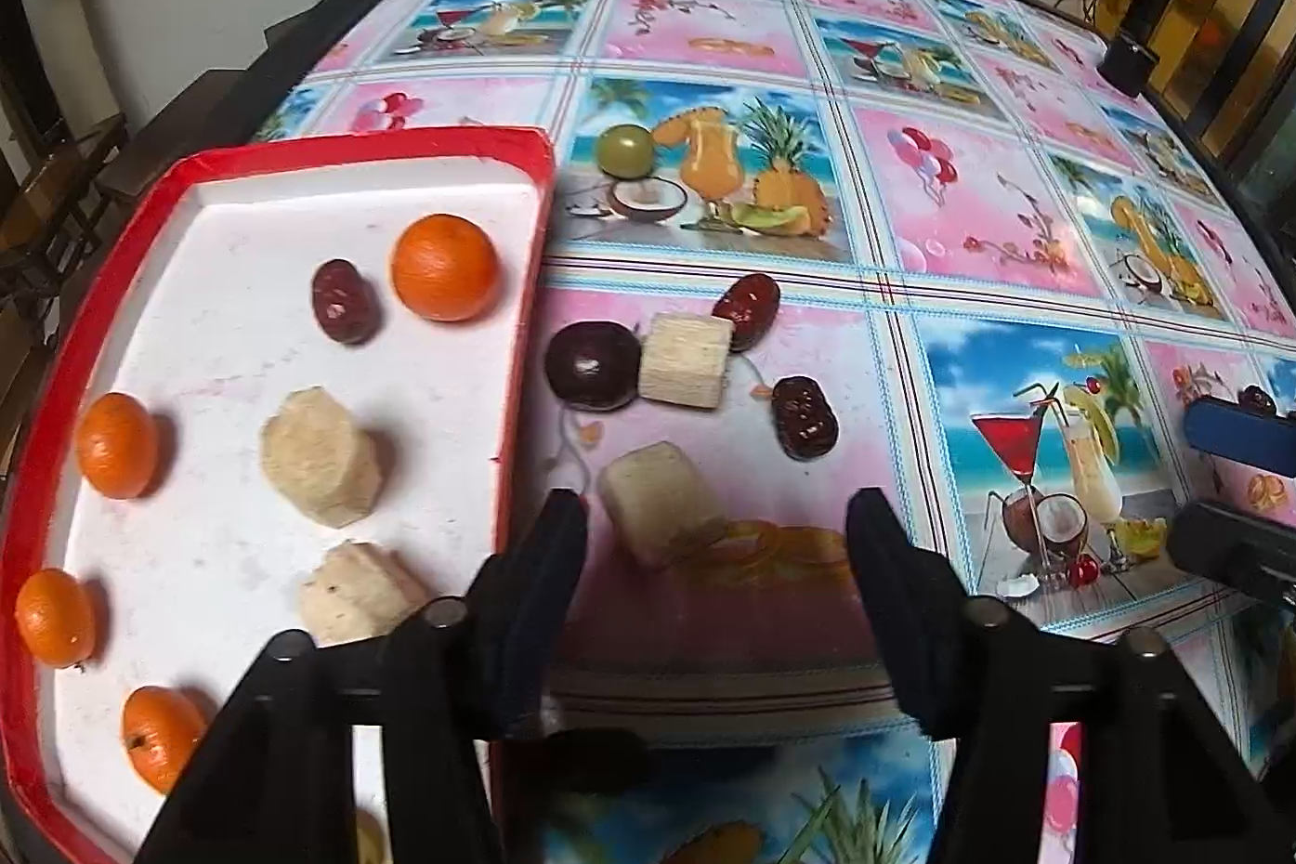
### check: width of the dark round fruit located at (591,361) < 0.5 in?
Nope.

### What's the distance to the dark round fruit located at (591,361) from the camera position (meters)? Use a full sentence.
The dark round fruit located at (591,361) lies at roughly 0.164 m from the camera.

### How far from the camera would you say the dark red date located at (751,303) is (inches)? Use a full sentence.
Relative to the camera, the dark red date located at (751,303) sits at a depth of 7.4 in.

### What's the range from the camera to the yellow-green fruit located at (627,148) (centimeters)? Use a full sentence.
The yellow-green fruit located at (627,148) has a depth from the camera of 22.8 cm.

